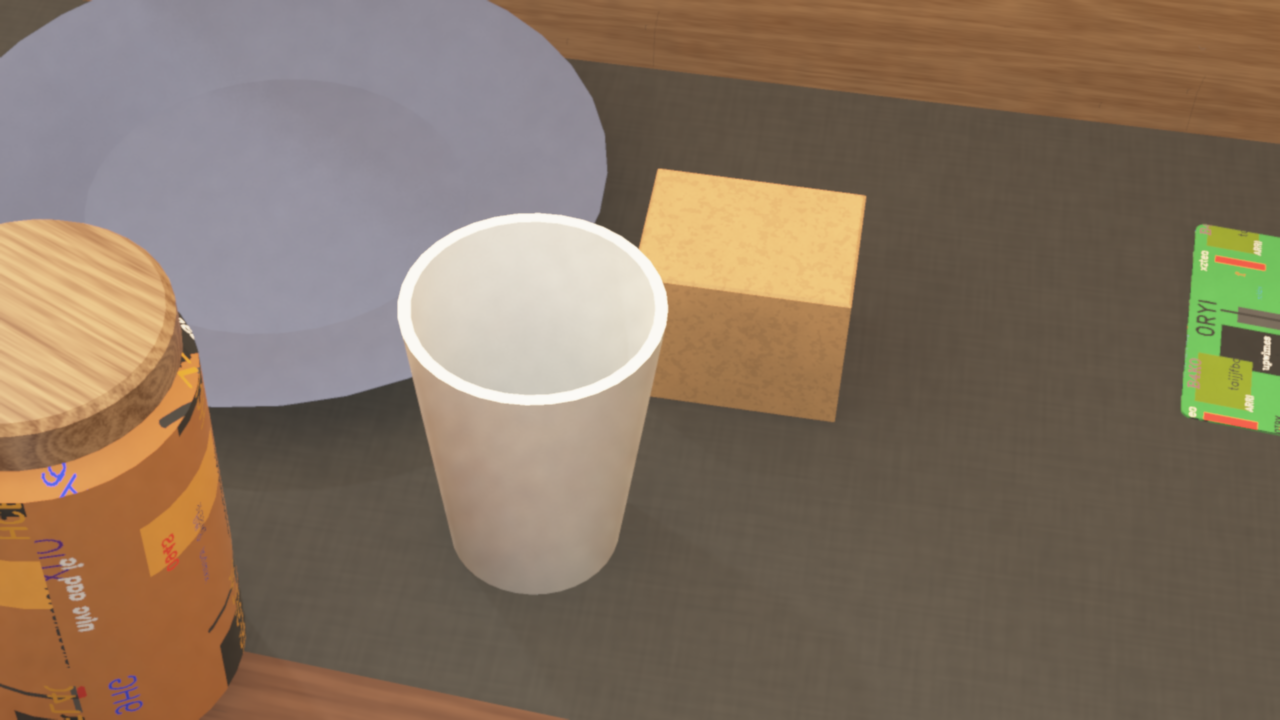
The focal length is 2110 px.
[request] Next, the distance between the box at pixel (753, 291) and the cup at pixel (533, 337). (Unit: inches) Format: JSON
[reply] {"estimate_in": 2.5}
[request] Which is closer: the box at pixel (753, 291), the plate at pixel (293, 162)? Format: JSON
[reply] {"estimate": "box"}
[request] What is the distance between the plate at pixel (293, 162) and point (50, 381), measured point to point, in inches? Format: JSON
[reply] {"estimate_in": 9.7}
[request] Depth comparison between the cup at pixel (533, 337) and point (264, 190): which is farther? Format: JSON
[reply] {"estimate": "point (264, 190)"}
